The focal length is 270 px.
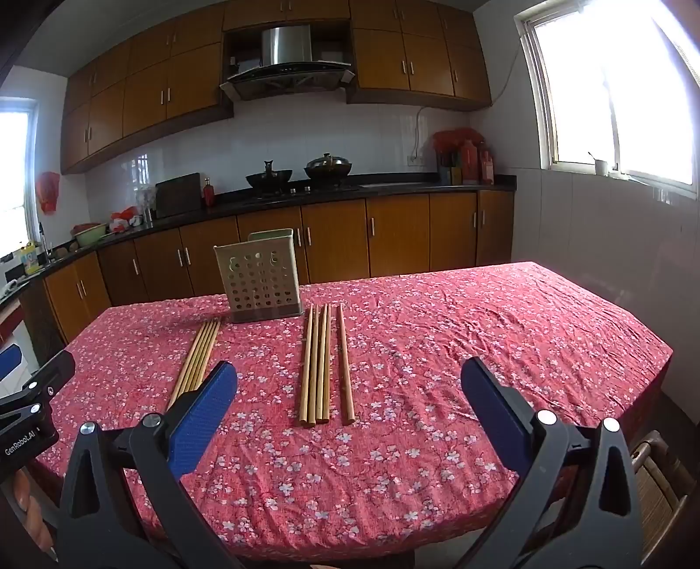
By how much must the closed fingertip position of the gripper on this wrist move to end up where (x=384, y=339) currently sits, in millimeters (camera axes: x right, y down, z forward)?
(49, 42, 249)

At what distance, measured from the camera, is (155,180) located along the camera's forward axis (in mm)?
1671

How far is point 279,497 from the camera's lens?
16.5cm

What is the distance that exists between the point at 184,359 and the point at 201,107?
5.627 ft

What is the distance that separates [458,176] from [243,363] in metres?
2.067

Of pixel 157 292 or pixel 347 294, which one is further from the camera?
pixel 157 292

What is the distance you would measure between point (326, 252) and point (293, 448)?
4.670 ft

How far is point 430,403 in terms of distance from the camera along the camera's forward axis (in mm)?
257

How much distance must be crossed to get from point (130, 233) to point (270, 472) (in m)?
1.830

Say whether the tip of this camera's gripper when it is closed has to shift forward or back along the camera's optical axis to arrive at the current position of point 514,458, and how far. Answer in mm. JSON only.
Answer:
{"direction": "back", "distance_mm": 73}

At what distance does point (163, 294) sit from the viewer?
4.823 feet

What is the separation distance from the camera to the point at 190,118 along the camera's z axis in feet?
4.512

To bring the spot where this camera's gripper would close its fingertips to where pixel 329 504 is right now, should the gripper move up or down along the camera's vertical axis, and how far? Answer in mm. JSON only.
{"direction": "down", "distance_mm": 138}

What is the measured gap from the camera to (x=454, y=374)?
11.47 inches

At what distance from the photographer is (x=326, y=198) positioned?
147.5 centimetres

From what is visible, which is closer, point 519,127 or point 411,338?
point 411,338

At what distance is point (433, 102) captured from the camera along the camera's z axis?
1723 millimetres

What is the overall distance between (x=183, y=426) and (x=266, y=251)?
0.368 m

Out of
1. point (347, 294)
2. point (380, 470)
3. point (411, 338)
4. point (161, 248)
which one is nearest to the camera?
point (380, 470)

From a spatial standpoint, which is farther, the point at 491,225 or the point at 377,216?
the point at 491,225

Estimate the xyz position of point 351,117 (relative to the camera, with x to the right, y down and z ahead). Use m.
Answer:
(0.014, -1.301, 1.815)

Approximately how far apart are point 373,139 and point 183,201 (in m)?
1.567

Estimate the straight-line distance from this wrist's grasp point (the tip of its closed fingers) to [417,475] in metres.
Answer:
0.146

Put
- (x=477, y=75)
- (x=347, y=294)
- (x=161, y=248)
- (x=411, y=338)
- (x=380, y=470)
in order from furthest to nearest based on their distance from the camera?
(x=477, y=75)
(x=161, y=248)
(x=347, y=294)
(x=411, y=338)
(x=380, y=470)

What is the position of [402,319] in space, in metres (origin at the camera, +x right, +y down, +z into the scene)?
(0.086, 0.057, 0.432)

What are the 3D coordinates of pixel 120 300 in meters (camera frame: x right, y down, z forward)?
(-1.633, 0.117, 1.412)

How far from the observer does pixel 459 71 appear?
145.4cm
